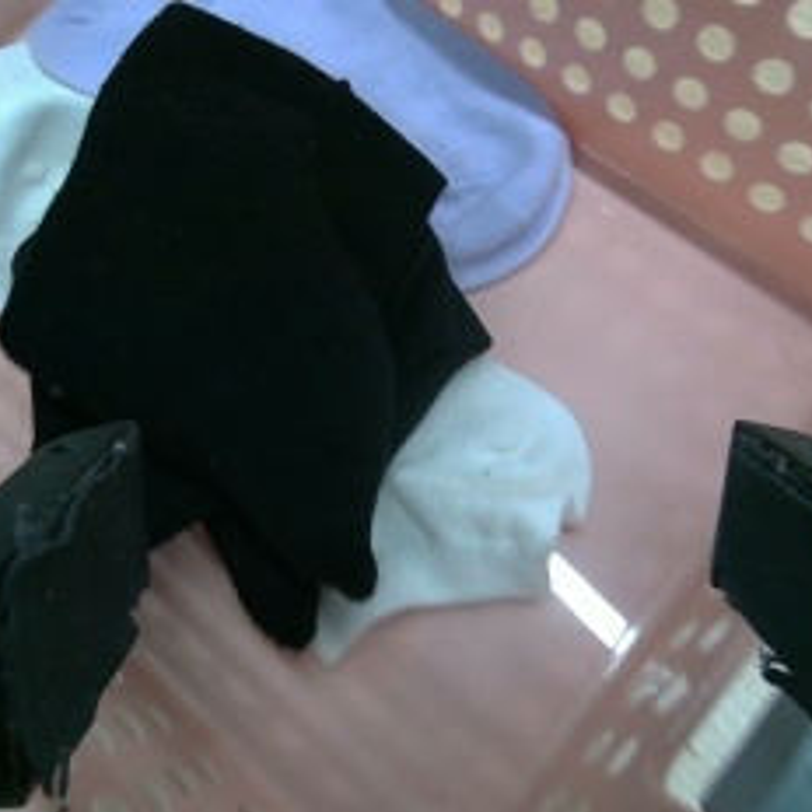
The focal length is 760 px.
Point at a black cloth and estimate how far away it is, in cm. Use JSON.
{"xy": [148, 330], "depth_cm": 16.6}
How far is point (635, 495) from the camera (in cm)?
19.4
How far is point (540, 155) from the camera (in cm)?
21.6
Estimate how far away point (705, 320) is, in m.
0.207
